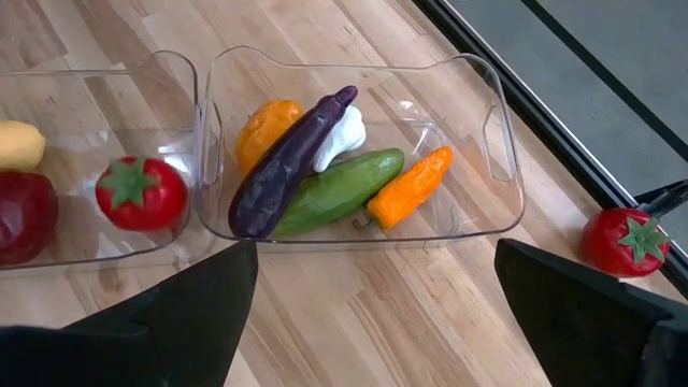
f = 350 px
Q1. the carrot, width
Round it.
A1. 4cm

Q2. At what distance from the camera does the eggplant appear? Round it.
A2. 29cm

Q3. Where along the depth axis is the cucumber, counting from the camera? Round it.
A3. 33cm

